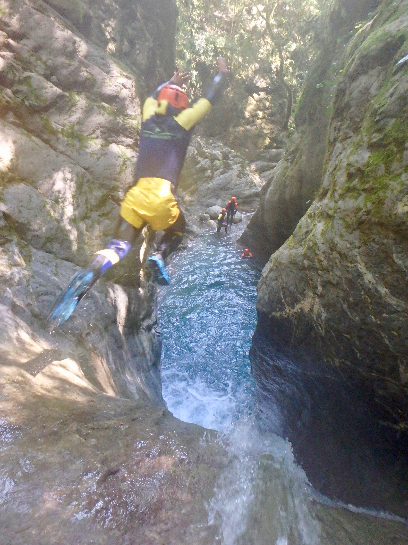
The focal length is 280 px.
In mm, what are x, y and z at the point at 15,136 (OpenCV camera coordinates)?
(-2414, -1738, 3605)

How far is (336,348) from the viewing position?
9.66 feet

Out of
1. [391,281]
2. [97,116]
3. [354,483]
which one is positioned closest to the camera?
[391,281]

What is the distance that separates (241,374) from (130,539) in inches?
171

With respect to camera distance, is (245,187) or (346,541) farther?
(245,187)

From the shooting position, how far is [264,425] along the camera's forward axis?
13.3ft

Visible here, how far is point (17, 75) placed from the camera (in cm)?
400

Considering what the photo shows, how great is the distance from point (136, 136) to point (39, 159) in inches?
101

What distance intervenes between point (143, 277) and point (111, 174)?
7.10ft

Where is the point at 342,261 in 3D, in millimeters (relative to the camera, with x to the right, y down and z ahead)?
(1343, -105, 2738)

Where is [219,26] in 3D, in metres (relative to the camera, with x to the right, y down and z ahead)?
(1.11, -17.98, 20.66)

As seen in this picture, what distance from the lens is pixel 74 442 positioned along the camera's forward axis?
63.6 inches

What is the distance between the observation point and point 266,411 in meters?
4.30

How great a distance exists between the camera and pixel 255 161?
2181cm

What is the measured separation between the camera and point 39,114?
4219mm

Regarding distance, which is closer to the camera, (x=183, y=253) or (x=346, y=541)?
(x=346, y=541)

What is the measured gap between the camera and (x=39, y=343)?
2.57m

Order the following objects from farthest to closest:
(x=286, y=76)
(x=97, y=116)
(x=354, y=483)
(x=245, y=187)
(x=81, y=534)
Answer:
(x=286, y=76), (x=245, y=187), (x=97, y=116), (x=354, y=483), (x=81, y=534)

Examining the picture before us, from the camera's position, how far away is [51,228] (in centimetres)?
373

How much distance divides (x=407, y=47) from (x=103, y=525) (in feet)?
14.2

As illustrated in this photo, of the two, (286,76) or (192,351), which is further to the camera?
(286,76)

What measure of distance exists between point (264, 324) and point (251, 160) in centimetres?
2002

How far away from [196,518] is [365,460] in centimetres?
227
